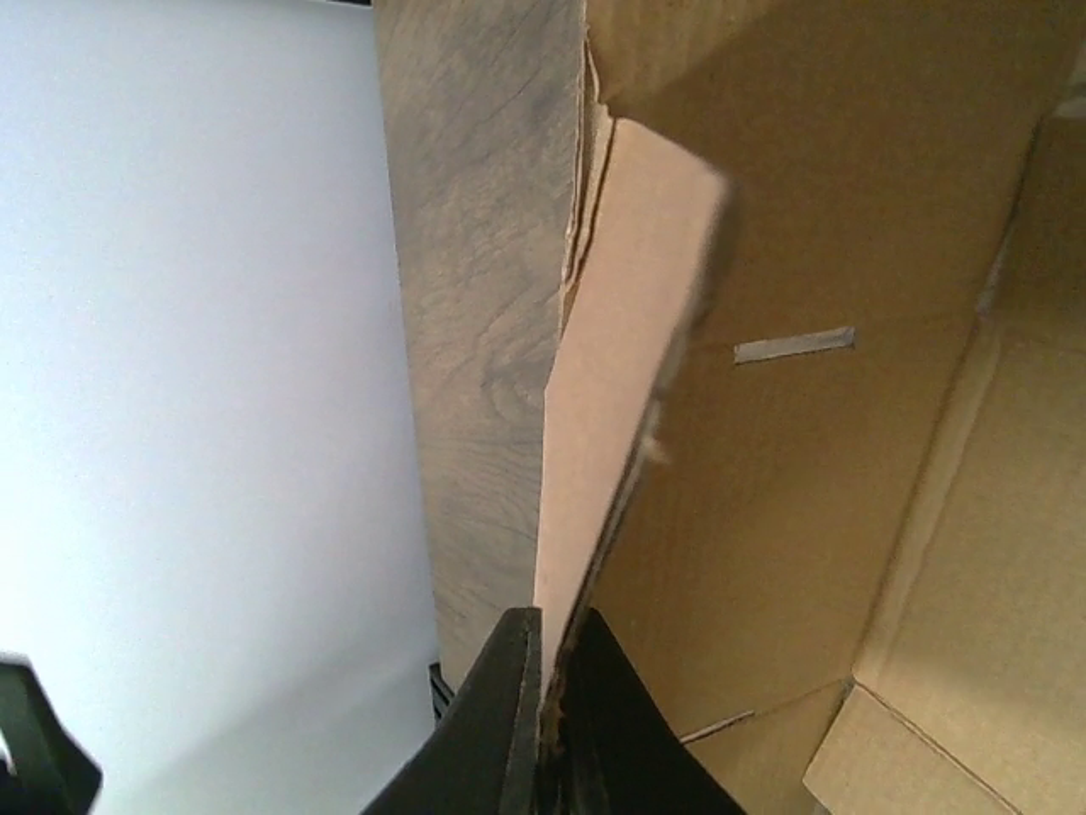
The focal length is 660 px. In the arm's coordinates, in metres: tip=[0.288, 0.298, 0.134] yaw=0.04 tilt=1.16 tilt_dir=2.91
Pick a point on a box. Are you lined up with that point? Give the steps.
Box: at (811, 500)
Going straight down, the gripper lands at: (1032, 530)
Error right in the image ≈ -0.024 m
Error up in the image ≈ 0.005 m
Image right, in the arm's axes = (cos(yaw), sin(yaw)) = (cos(0.04), sin(0.04)) = (0.999, 0.040)
Image up, in the arm's axes = (-sin(yaw), cos(yaw)) = (-0.040, 0.999)
Move = error right * image right + error up * image up = -0.024 * (0.999, 0.040) + 0.005 * (-0.040, 0.999) = (-0.024, 0.004) m
New position = tip + move = (0.288, 0.298) + (-0.024, 0.004) = (0.264, 0.302) m
Distance to move = sqrt((-0.024)^2 + 0.004^2) = 0.024 m
Lined up (within 0.02 m)? 0.024 >= 0.02, so no
